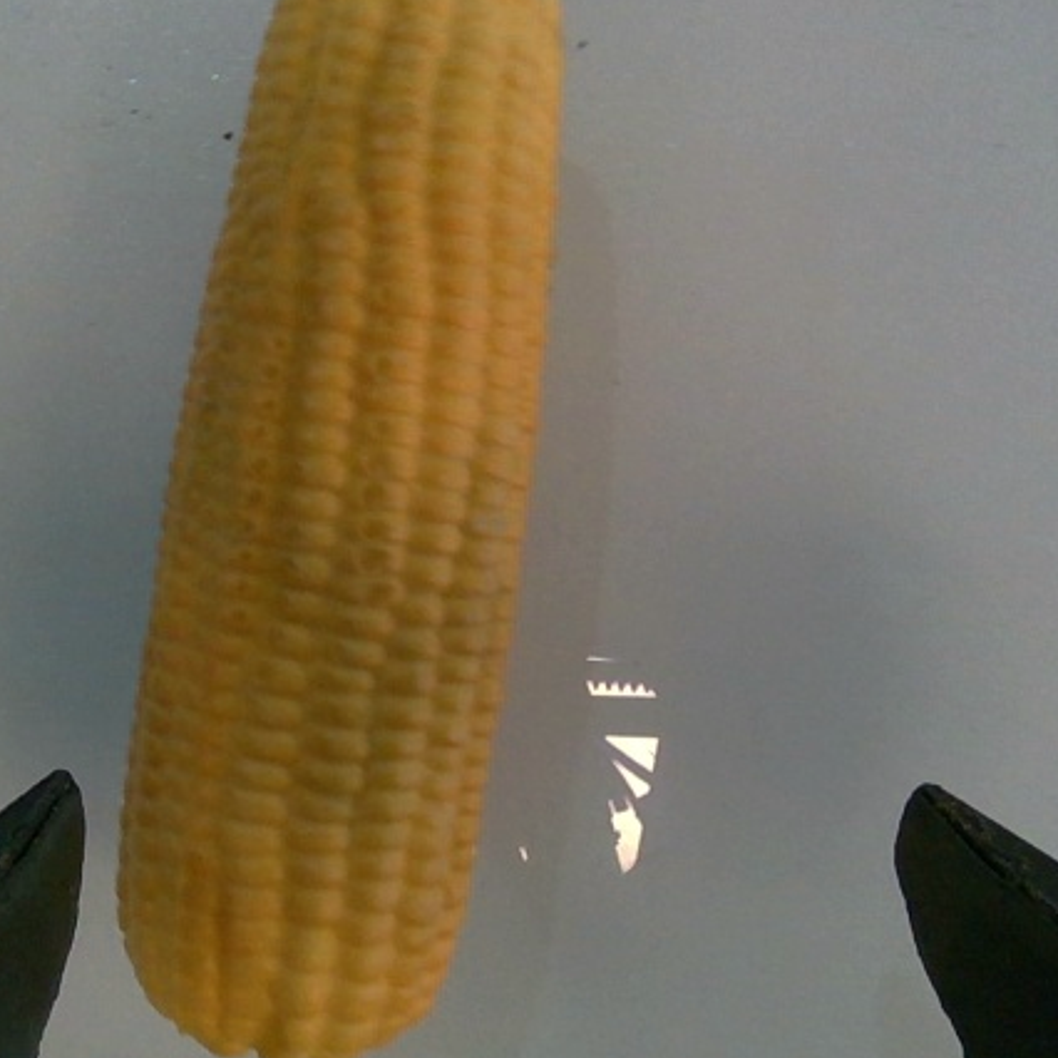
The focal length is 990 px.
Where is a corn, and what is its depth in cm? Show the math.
Location: (353, 438)
Edge pixels: (170, 490), (519, 540)
Span in pixels = sqrt((519 - 170)**2 + (540 - 490)**2) = 353 px
Actual span ~ 4.6 cm
Distance from the camera = focal length * actual span / span in pixels = 990 * 4.6 / 353 = 12.9 cm
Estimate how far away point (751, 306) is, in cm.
16.8
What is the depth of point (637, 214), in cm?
16.8
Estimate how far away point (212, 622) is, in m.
0.12
